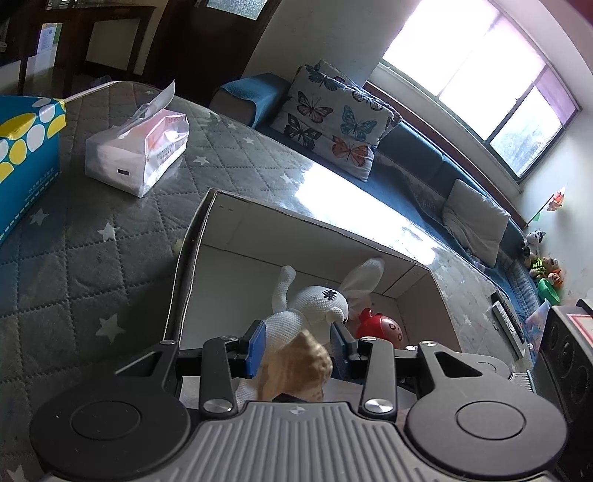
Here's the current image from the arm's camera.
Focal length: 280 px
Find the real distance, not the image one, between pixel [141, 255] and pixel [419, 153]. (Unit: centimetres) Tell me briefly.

Around 184.8 cm.

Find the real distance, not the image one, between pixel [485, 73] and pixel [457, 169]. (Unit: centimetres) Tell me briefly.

Around 131.5 cm.

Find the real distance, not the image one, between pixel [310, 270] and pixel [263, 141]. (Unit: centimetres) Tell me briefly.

Around 30.7 cm.

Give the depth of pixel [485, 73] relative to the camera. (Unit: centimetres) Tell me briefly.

Estimated at 171.1 cm.

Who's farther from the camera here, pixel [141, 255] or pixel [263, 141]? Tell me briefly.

That's pixel [263, 141].

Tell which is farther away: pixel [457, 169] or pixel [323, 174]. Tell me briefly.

The more distant is pixel [457, 169].

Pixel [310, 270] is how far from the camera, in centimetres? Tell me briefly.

It's 30.0 cm away.

